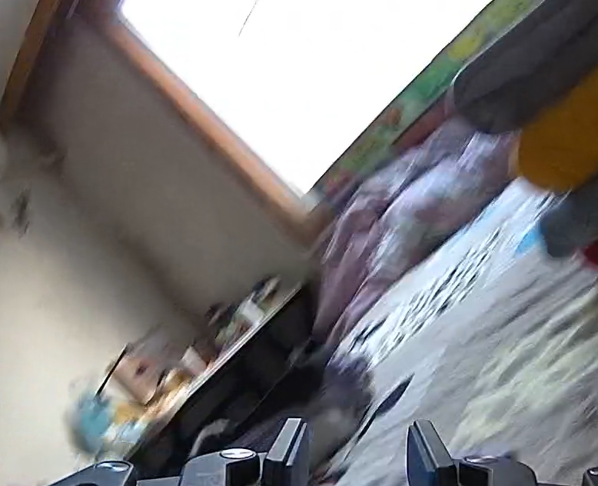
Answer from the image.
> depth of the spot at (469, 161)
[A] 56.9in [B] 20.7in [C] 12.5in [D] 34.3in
[A]
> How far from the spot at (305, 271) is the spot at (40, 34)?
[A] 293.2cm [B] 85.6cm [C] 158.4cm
[C]
